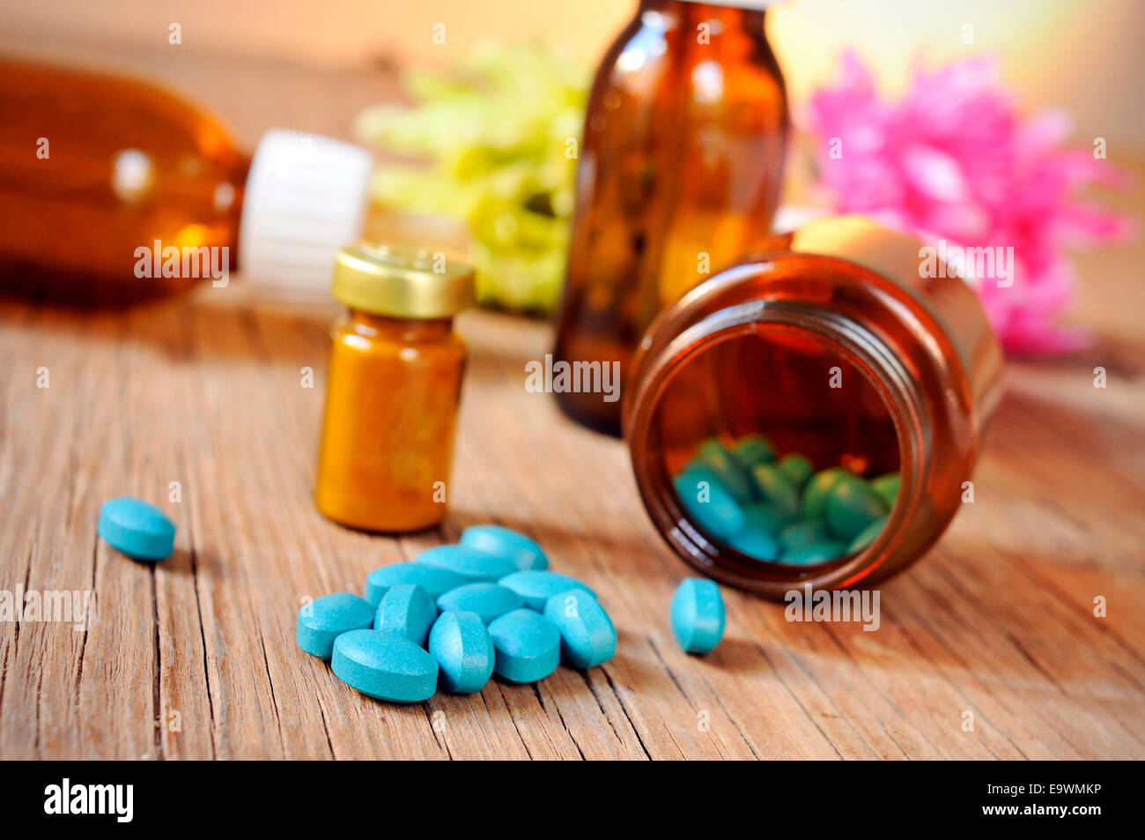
<question>Tell me if the pink flower is farther away than the single blue pill at x=385, y=666. (yes/no)</question>
<answer>Yes</answer>
<question>Camera distance of the pile of blue pills at x=458, y=621?</question>
<answer>Looks like 22.9 centimeters.</answer>
<question>I need to know: is the gold metal cap at x=401, y=282 nearer the camera than the white plastic cap at x=300, y=210 is? (yes/no)</question>
<answer>Yes</answer>
<question>Which sits further from the lens, pixel x=298, y=688 or pixel x=743, y=355?</question>
<answer>Pixel x=743, y=355, it's more distant.</answer>
